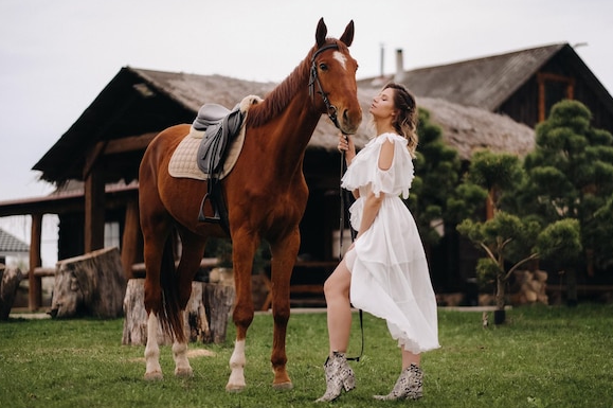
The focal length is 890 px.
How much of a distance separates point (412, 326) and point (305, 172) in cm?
1058

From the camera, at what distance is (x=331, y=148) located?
14.0m

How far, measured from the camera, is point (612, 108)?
22.8 meters

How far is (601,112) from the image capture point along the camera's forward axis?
23.0m

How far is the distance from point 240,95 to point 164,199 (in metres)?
8.10

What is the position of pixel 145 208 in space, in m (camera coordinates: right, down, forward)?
(-1.27, 0.03, 7.01)

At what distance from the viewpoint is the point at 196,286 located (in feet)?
30.1

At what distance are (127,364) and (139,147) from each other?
7201 millimetres

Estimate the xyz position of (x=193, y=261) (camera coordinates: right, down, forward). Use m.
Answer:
(-0.90, 0.45, 7.04)

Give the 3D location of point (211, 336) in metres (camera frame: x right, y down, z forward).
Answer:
(-1.00, 1.39, 9.29)

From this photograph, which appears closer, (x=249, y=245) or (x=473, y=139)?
(x=249, y=245)

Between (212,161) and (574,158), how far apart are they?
9.13 metres

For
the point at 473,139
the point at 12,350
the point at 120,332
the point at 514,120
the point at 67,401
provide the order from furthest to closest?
the point at 514,120 > the point at 473,139 > the point at 120,332 > the point at 12,350 > the point at 67,401

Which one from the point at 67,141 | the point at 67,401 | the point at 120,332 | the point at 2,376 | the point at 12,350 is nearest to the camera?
the point at 67,401

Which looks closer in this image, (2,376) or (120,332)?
(2,376)

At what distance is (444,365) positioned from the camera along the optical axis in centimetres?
760

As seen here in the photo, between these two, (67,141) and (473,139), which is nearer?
(67,141)

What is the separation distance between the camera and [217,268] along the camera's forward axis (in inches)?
591

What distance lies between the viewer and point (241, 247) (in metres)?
5.80

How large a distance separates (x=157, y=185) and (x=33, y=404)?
7.46 feet

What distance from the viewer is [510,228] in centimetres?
1183

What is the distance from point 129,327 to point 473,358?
3505 mm

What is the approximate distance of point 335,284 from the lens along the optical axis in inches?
216
